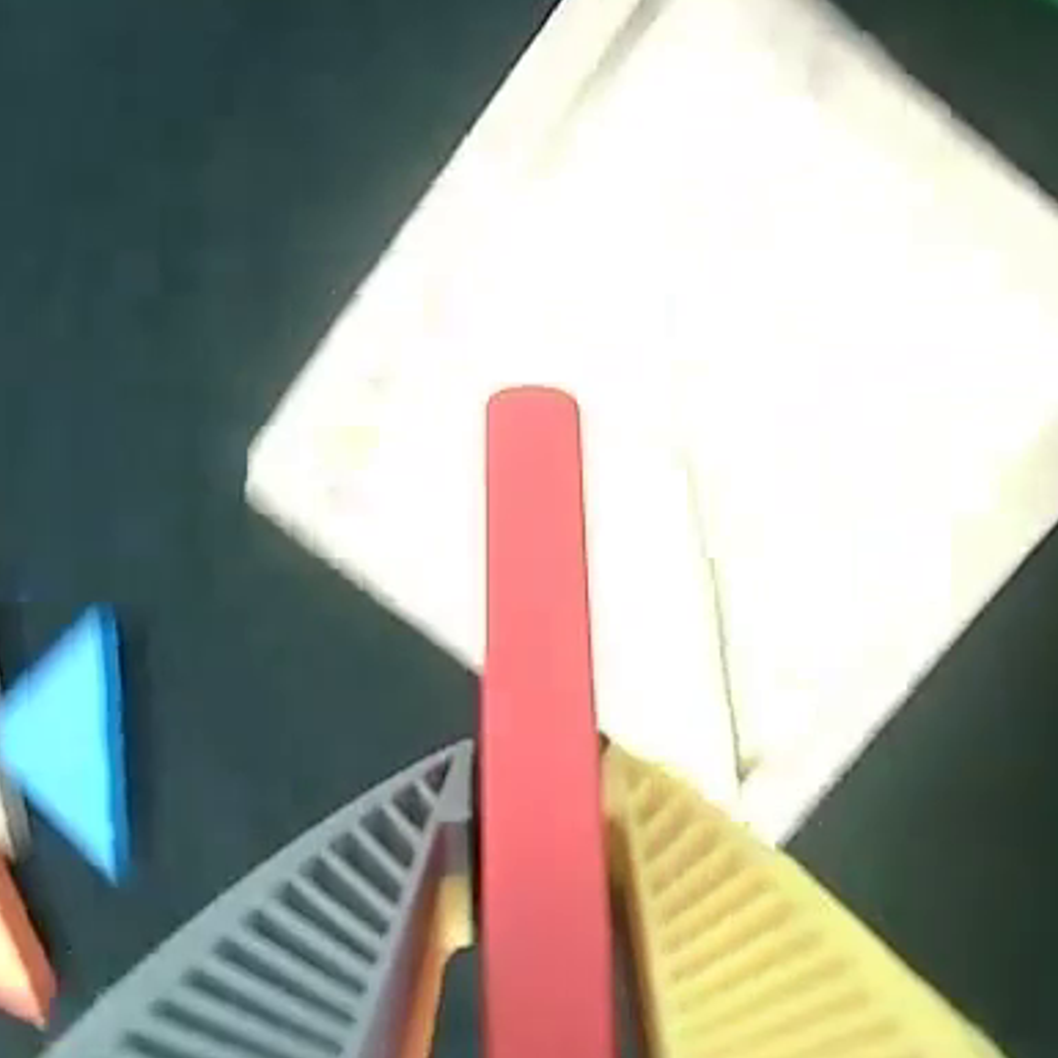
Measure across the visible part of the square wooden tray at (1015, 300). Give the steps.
Actual size ≈ 12.2 cm
Edge pixels: (447, 170), (969, 620)
Apparent size = sqrt((969 - 447)^2 + (620 - 170)^2) = 689 px
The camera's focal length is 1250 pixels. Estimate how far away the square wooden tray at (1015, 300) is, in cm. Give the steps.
Depth = focal length * actual size / apparent size = 1250 * 12.2 / 689 = 22.1 cm
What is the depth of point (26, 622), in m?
0.25
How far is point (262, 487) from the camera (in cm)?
23.8
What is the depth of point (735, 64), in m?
0.21
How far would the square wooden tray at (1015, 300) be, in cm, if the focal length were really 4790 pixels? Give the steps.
Depth = focal length * actual size / apparent size = 4790 * 12.2 / 689 = 84.8 cm
